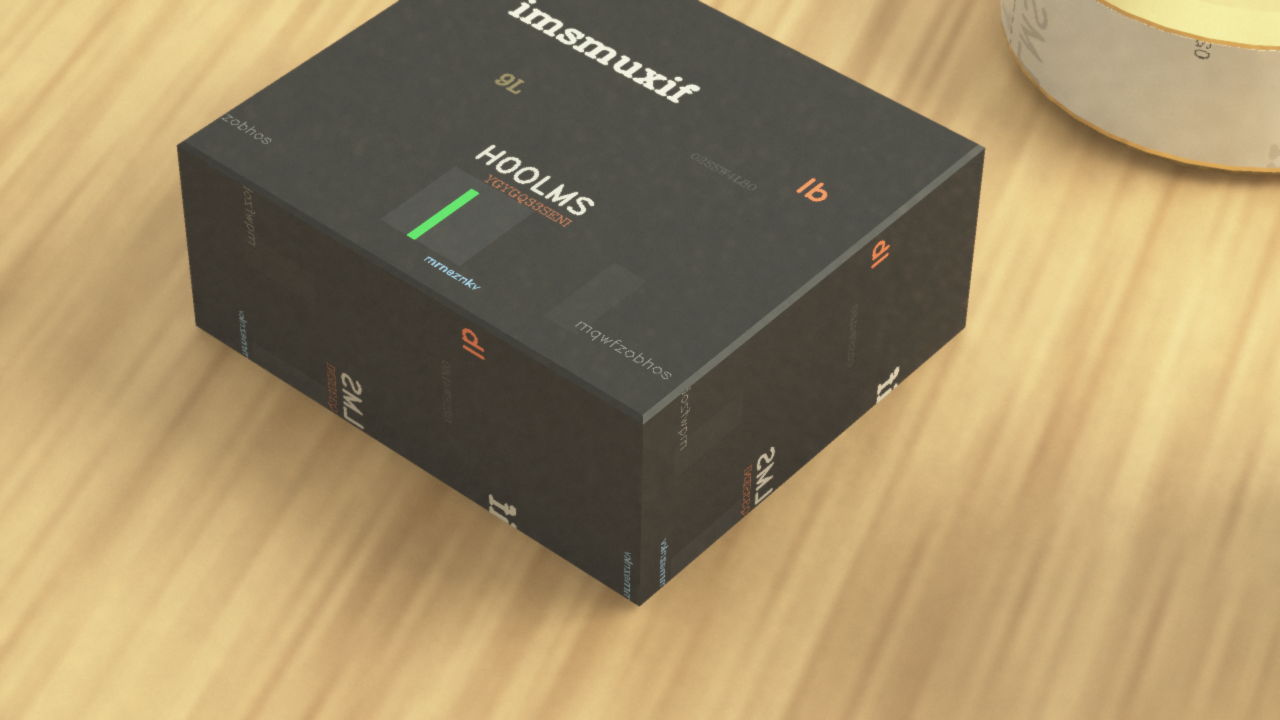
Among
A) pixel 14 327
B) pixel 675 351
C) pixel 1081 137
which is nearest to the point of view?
pixel 675 351

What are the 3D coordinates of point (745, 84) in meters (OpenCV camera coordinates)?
(0.017, -0.044, 0.519)

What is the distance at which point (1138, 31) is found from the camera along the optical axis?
1.802ft

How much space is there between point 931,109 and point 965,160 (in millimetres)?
73

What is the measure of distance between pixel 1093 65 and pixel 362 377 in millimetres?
143

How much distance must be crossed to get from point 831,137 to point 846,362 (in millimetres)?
35

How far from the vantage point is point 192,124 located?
57.2cm

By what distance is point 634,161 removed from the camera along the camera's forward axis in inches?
19.84

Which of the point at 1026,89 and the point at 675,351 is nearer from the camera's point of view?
the point at 675,351

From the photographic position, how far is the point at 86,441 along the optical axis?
0.513 m

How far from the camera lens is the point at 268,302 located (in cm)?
51.3

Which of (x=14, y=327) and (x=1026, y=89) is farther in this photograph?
(x=1026, y=89)

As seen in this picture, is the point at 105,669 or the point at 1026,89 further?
the point at 1026,89

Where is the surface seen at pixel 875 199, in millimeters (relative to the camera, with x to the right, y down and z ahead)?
(36, -25, 498)

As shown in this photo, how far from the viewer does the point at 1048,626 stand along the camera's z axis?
48.7 cm

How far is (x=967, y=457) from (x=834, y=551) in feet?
0.099

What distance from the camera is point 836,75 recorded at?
1.708 feet

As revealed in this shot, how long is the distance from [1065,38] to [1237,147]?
3.5cm

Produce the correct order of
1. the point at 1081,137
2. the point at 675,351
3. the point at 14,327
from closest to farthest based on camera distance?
1. the point at 675,351
2. the point at 14,327
3. the point at 1081,137

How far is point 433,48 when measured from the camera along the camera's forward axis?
1.720ft

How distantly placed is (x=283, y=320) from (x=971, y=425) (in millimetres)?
110

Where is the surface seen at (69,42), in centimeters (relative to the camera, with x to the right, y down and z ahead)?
(-10.3, -5.7, 58.9)

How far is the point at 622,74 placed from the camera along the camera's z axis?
52.0 cm
